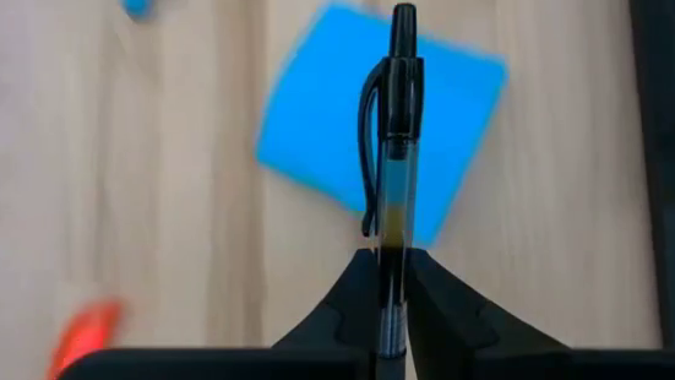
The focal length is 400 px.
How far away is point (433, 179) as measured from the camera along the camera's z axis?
0.137m

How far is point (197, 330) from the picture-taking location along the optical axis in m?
0.164

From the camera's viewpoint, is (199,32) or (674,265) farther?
(199,32)

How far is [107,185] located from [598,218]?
7.91 inches

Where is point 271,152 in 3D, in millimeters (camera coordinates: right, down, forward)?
(-25, -14, 152)

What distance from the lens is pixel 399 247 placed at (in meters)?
0.093

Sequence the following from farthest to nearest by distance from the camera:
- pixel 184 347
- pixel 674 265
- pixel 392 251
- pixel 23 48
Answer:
pixel 23 48, pixel 184 347, pixel 674 265, pixel 392 251

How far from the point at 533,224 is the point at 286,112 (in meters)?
0.104

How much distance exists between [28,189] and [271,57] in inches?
4.81

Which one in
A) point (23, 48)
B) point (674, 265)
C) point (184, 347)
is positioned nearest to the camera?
point (674, 265)

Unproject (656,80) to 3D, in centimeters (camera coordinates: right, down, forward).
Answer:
(11.6, -4.0, 13.9)

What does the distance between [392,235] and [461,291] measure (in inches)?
0.84

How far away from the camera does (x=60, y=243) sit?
0.570 ft

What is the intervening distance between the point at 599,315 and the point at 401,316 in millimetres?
101

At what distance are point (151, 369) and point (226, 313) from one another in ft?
0.444

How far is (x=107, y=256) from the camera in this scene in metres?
0.171

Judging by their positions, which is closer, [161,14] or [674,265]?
[674,265]

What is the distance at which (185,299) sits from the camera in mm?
165

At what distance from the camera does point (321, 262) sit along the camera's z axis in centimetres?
15.9

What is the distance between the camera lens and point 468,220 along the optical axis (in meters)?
0.153

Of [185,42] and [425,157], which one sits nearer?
[425,157]

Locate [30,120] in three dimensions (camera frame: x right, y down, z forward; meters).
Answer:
(-0.137, -0.031, 0.180)

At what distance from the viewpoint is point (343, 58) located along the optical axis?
0.500ft
